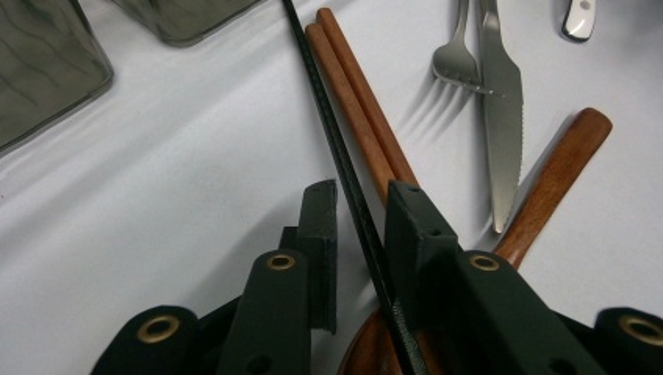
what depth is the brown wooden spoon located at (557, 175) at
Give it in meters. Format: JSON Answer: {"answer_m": 0.145}
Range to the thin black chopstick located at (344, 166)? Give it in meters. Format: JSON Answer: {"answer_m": 0.114}
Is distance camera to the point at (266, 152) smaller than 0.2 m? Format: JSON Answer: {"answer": true}
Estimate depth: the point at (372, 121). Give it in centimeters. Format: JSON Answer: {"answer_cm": 12.6}
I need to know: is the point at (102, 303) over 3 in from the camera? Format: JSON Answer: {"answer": true}
